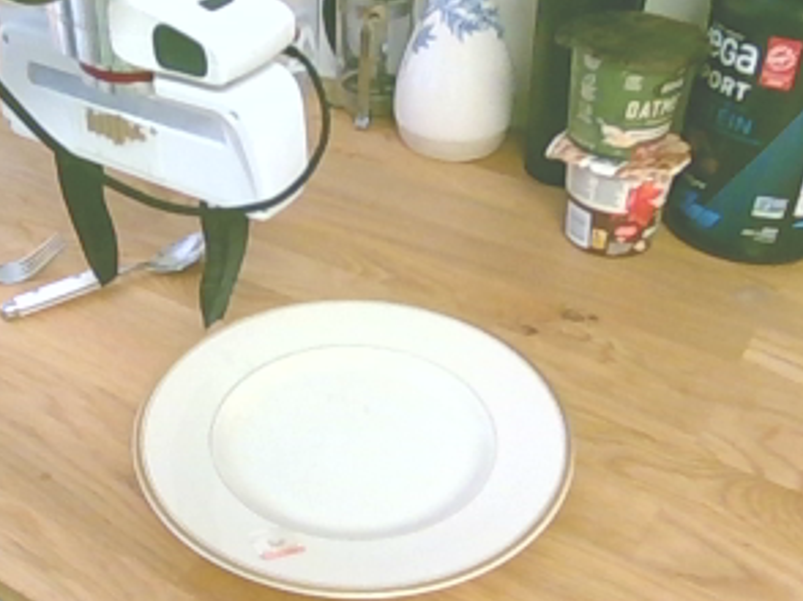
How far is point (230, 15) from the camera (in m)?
0.528
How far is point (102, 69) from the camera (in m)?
0.561
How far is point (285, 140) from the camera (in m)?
0.555
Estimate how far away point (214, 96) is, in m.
0.534
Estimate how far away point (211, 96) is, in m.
0.535
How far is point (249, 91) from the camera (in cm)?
53.2
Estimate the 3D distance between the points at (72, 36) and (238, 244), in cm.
15.2
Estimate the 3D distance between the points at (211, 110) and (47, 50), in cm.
11.1
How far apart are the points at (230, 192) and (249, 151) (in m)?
0.036
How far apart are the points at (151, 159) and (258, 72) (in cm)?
8.9
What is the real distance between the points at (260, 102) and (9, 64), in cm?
17.5
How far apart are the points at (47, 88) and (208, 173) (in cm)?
11.5
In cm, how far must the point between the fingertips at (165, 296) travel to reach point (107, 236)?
5.2
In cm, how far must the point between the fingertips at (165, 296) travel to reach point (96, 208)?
6.9
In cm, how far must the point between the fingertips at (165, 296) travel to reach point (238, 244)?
7.8
